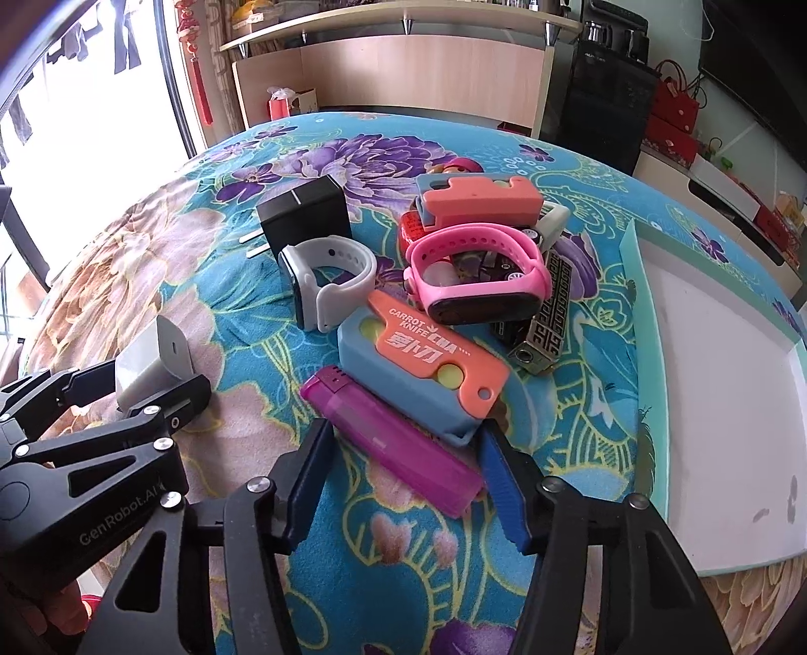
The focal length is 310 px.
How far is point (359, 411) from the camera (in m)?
0.12
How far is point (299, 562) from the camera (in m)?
0.09
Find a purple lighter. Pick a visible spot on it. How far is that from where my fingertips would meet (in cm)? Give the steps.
Where the fingertips would meet: at (404, 431), depth ≈ 12.9 cm
Purple lighter: at (394, 444), depth ≈ 10.9 cm
Ahead = object depth − fingertip depth = 10.9 − 12.9 = -2.0 cm
Right of the fingertips ≈ -0.4 cm
Down from the fingertips ≈ -0.1 cm
Total distance = √(ahead² + right² + down²) = √((-2.0)² + (-0.4)² + (-0.1)²) = 2.0 cm
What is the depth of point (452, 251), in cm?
14.3
